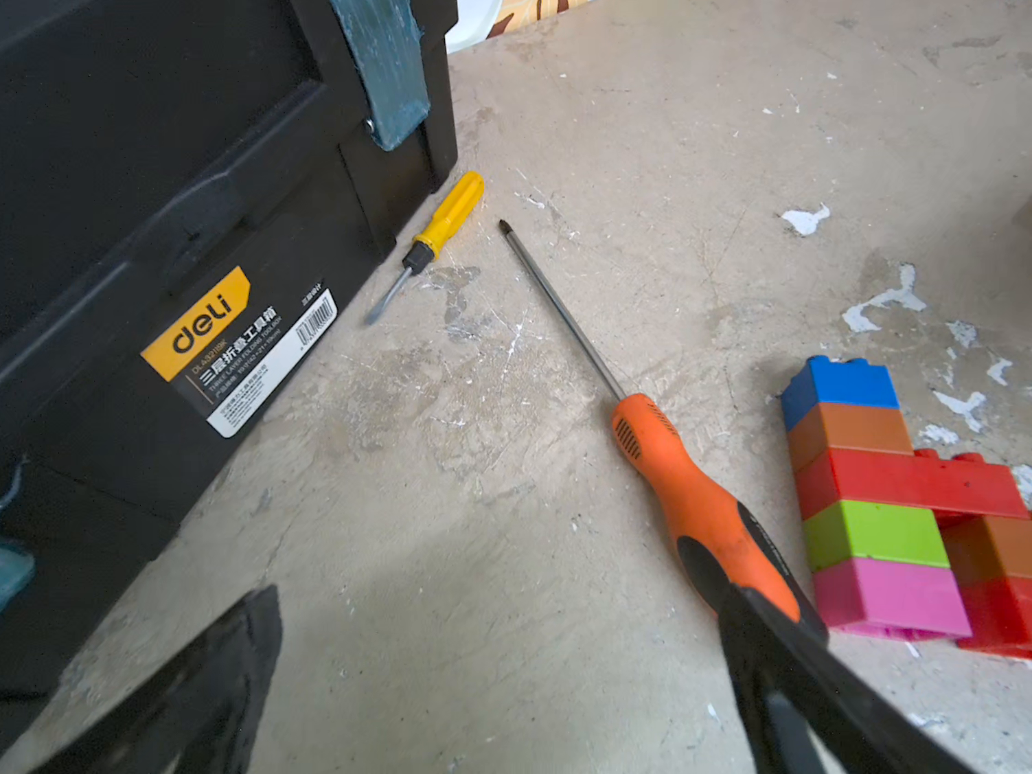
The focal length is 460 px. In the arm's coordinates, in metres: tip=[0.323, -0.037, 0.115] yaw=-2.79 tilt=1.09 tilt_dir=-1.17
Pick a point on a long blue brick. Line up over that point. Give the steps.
Long blue brick: at (842, 383)
Spot straight below the gripper: (532, 656)
Offset right in the image ≈ 0.137 m
Offset up in the image ≈ 0.088 m
Image right, in the arm's axes = (cos(yaw), sin(yaw)) = (cos(-2.79), sin(-2.79)) = (-0.939, -0.344)
Image up, in the arm's axes = (-sin(yaw), cos(yaw)) = (0.344, -0.939)
Move = offset right · image right + offset up · image up = 0.137 · (-0.939, -0.344) + 0.088 · (0.344, -0.939) = (-0.098, -0.130) m
Target = tip + move = (0.323, -0.037) + (-0.098, -0.130) = (0.225, -0.167) m
Length of the move = √((-0.098)² + (-0.130)²) = 0.163 m
Lined up to begin with (within 0.02 m)? 0.163 ≥ 0.02, so no
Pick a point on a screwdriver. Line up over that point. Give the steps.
Screwdriver: at (452, 211)
Spot straight below the gripper: (532, 656)
Offset right in the image ≈ -0.040 m
Offset up in the image ≈ 0.228 m
Image right, in the arm's axes = (cos(yaw), sin(yaw)) = (cos(-2.79), sin(-2.79)) = (-0.939, -0.344)
Image up, in the arm's axes = (-sin(yaw), cos(yaw)) = (0.344, -0.939)
Move = offset right · image right + offset up · image up = -0.040 · (-0.939, -0.344) + 0.228 · (0.344, -0.939) = (0.116, -0.200) m
Target = tip + move = (0.323, -0.037) + (0.116, -0.200) = (0.439, -0.237) m
Length of the move = √(0.116² + (-0.200)²) = 0.231 m
Lined up to begin with (within 0.02 m)? 0.231 ≥ 0.02, so no
